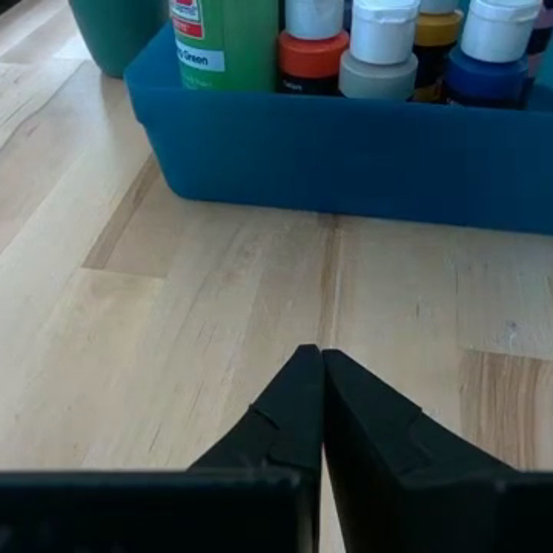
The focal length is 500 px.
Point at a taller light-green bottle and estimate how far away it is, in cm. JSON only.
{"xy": [228, 29], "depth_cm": 21.0}
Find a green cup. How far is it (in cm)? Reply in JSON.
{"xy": [122, 23], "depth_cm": 35.1}
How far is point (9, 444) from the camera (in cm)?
18.2
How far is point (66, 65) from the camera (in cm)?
39.7
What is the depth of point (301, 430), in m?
0.068
